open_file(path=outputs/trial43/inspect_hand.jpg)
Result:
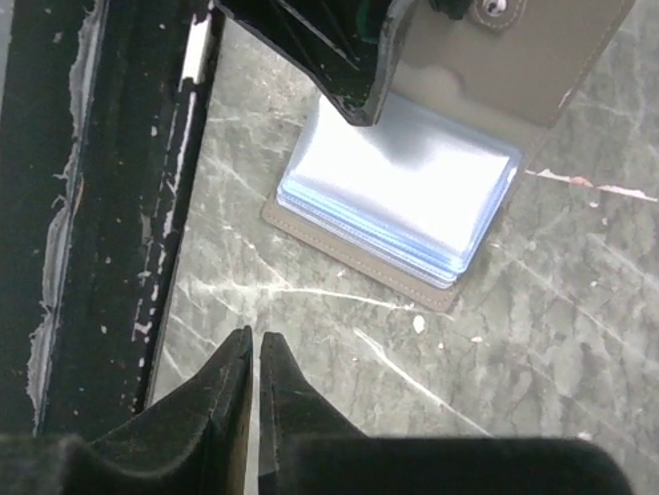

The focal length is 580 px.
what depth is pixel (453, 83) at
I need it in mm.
280 millimetres
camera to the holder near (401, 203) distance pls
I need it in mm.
275 millimetres
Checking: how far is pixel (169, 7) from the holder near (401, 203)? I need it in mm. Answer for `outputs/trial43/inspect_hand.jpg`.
159 millimetres
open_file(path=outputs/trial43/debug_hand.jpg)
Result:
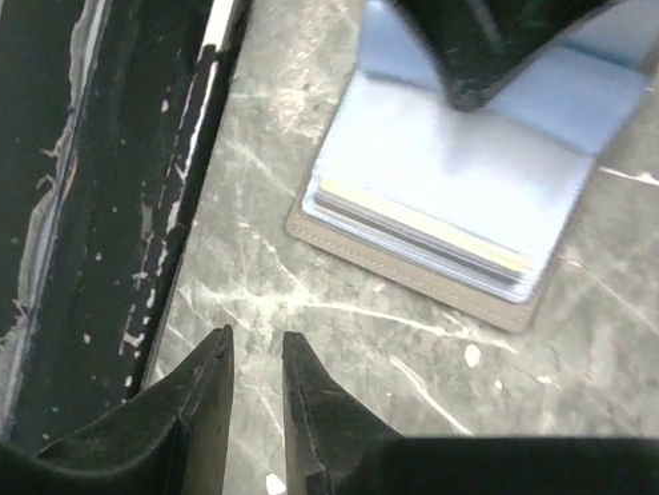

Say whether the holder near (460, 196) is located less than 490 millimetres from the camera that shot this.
yep
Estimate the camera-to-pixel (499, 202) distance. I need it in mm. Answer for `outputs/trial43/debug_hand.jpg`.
224 millimetres
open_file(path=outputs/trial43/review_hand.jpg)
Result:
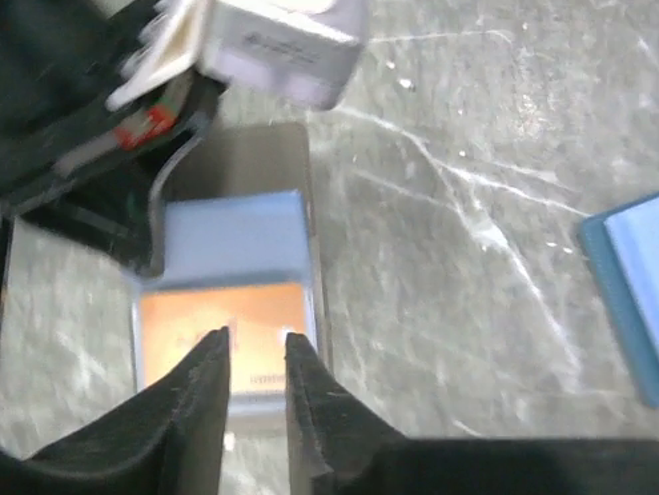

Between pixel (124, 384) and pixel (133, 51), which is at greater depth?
pixel (124, 384)
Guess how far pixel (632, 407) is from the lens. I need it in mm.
310 millimetres
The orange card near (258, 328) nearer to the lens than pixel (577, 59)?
yep
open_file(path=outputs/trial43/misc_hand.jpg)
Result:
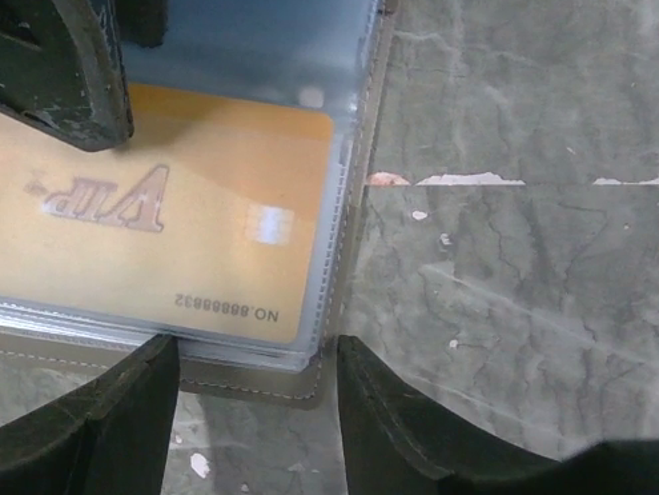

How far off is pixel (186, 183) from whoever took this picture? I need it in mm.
130 millimetres
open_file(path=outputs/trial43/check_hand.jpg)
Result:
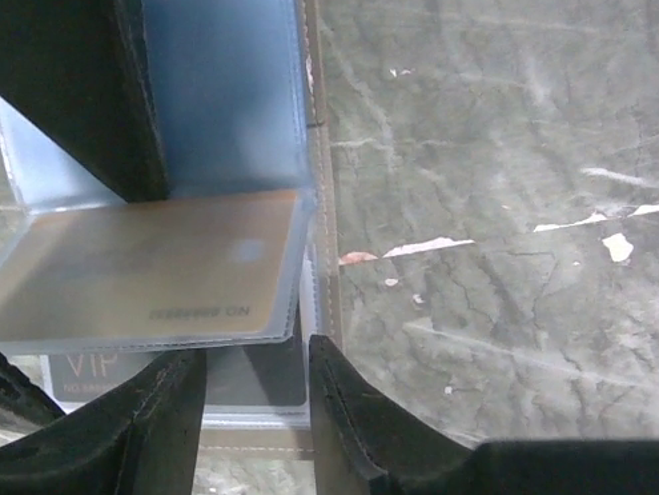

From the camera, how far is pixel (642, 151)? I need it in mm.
157 millimetres
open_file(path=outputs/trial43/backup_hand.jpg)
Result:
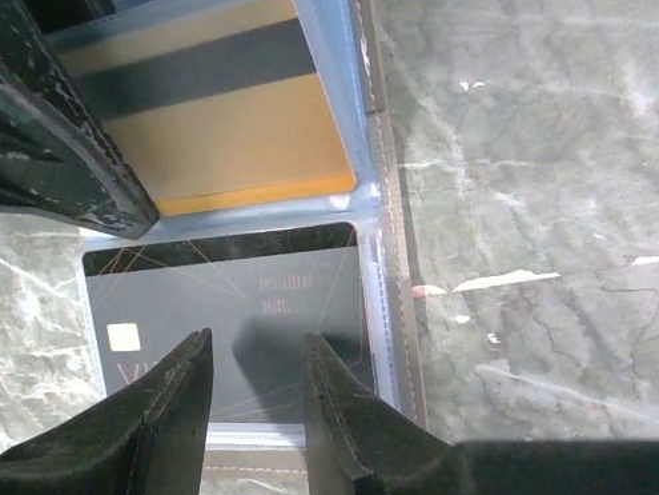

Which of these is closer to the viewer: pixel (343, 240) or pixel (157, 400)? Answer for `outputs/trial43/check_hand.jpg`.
pixel (157, 400)
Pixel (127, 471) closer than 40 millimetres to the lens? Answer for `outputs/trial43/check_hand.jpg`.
nope
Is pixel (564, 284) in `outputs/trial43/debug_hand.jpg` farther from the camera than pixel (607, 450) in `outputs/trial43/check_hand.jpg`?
yep
